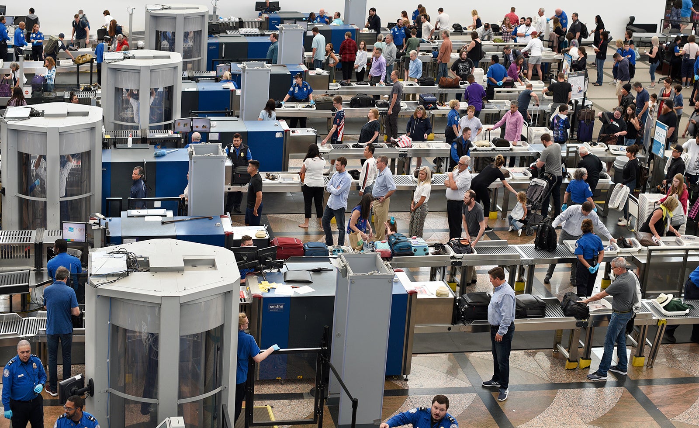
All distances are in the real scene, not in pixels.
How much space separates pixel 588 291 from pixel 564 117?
633cm

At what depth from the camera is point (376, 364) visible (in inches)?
324

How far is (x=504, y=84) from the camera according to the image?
2056 centimetres

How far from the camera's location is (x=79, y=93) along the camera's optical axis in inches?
675

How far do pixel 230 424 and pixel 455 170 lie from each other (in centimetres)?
647

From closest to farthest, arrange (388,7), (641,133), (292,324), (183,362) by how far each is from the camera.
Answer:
(183,362), (292,324), (641,133), (388,7)

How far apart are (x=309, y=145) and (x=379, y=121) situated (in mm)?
4159

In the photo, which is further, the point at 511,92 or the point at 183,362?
the point at 511,92

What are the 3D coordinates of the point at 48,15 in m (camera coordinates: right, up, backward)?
(-9.67, 6.37, -26.84)

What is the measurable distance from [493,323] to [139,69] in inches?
294

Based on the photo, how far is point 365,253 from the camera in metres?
8.31

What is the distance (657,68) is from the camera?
25594mm

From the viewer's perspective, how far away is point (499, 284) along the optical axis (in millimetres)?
8852

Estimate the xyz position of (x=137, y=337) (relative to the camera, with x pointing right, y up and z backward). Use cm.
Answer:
(-169, -99, -668)

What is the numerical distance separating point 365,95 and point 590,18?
1649 centimetres

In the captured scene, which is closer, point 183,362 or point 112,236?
point 183,362

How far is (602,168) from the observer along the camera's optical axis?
1451 centimetres

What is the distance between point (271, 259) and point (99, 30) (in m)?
15.4

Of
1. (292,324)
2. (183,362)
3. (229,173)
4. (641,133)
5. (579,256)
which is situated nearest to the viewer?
(183,362)

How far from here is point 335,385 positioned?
28.8 feet

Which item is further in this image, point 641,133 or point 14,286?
point 641,133

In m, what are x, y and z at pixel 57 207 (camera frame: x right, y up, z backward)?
(-3.90, 0.09, -11.15)

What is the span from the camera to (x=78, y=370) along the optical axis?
30.1 ft
